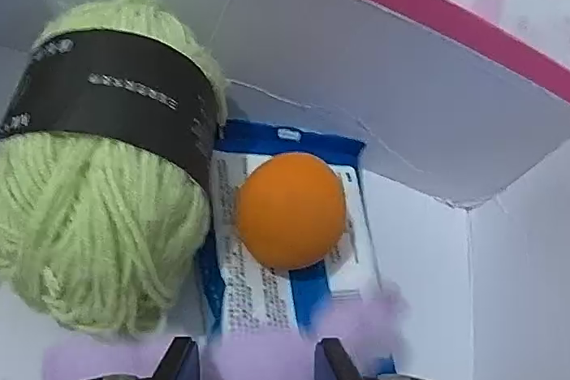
(1) Compared with the green yarn ball near x=91, y=213, is the orange ball near x=293, y=209 on the right or the left in the picture?
Solution: right
(2) With the blue packet as the goal, is the required motion of the green yarn ball near x=91, y=213 to the left or to the right in the image?
Solution: right
(3) Compared with the green yarn ball near x=91, y=213, is the blue packet down or up in the picture?
Solution: down
(4) To bring the blue packet over to the orange ball near x=293, y=209, does the robot need to move it down or up in the image?
Solution: up
(5) Quick check: is the green yarn ball near x=91, y=213 narrow enough for fingers that open to 16 centimeters?
Solution: yes
